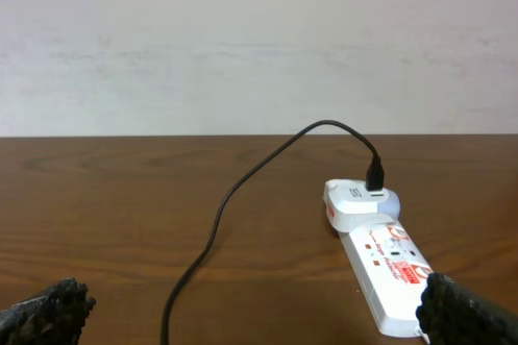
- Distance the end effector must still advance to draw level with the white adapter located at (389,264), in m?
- 0.176 m
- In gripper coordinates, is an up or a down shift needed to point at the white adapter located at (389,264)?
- down
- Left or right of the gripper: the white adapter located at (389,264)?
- right
